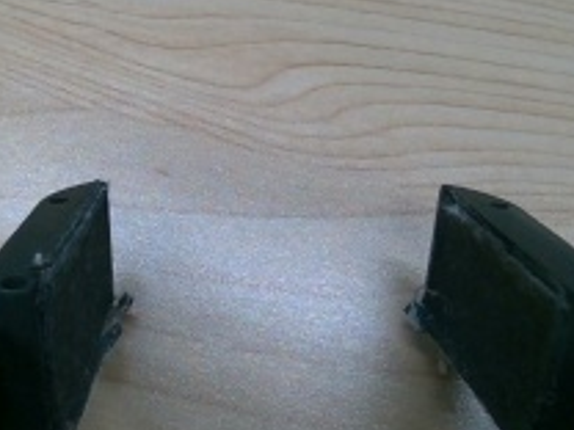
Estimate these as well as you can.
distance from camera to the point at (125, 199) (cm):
11
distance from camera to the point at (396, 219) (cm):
12
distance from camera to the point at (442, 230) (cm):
9
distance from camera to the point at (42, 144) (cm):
12
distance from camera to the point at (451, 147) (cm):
13
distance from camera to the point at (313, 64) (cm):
13
